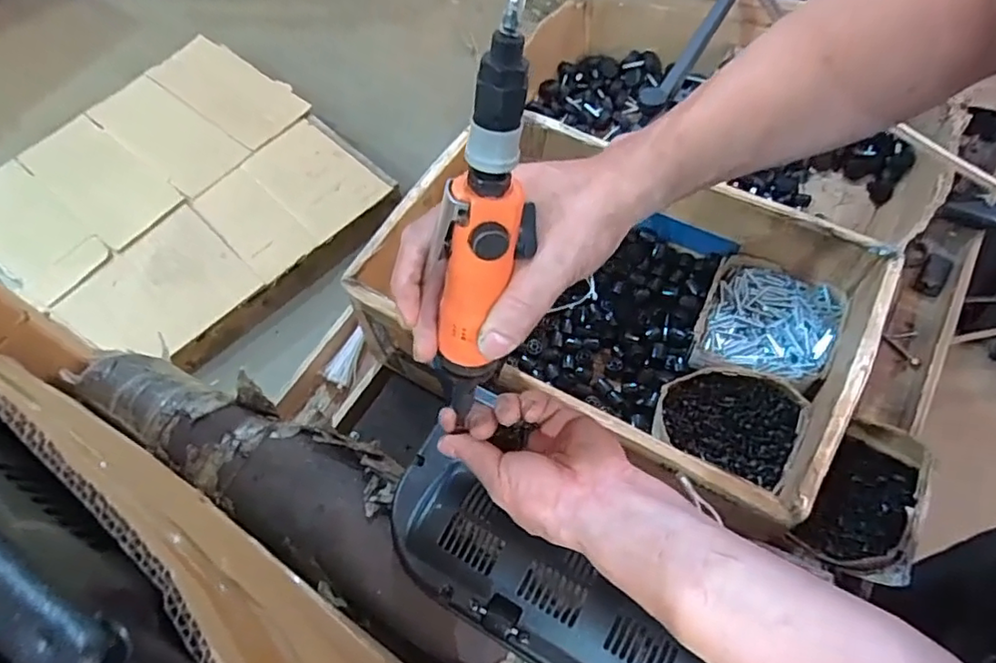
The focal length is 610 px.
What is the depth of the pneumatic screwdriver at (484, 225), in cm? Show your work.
Opposite edges: (494, 31), (487, 381)
True size parallel to the image plane ≈ 19.0 cm
Size in pixels = √((494 - 487)² + (381 - 31)²) = 350 px
Depth = focal length · true size / size in pixels = 610 · 19.0 / 350 = 33.1 cm
